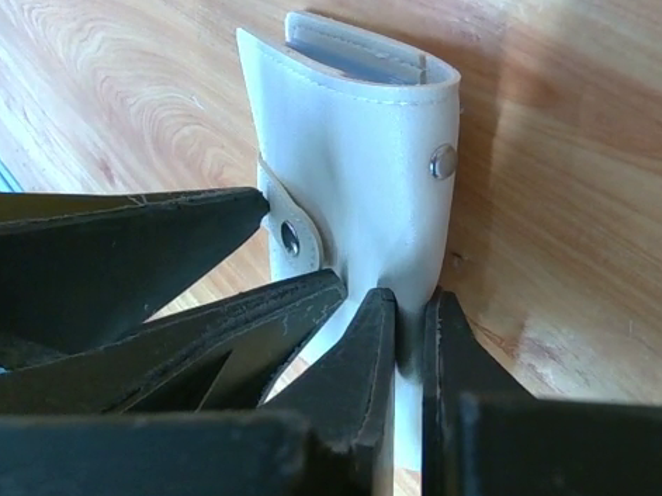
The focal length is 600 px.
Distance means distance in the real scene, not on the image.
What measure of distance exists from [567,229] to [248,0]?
0.120m

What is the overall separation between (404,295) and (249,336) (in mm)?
35

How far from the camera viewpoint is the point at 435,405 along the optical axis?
0.261 feet

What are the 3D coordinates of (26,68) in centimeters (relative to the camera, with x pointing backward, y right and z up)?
(-39.1, -18.5, 11.1)

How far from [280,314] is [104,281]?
49 mm

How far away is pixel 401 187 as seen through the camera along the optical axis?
12.6 cm

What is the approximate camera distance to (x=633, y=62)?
0.323 feet

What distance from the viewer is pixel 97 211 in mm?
146

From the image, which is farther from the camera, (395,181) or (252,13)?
(252,13)

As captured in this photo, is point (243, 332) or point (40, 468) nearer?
point (40, 468)

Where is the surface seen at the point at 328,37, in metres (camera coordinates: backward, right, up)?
(-0.155, 0.000, 0.054)

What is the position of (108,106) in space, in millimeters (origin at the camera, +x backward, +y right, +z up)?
(-304, -105, 69)

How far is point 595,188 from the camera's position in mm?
113

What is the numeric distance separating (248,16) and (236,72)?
0.069 ft

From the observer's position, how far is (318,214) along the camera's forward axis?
6.13 inches

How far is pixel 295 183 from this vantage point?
0.523ft

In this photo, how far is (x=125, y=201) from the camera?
0.153 metres

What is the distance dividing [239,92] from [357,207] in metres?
0.086

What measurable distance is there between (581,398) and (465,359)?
2.32 inches

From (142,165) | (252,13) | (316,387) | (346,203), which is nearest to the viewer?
(316,387)

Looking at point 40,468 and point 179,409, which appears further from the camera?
point 179,409

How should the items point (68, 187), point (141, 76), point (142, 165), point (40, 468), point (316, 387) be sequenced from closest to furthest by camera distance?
point (40, 468), point (316, 387), point (141, 76), point (142, 165), point (68, 187)

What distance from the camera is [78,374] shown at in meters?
0.111
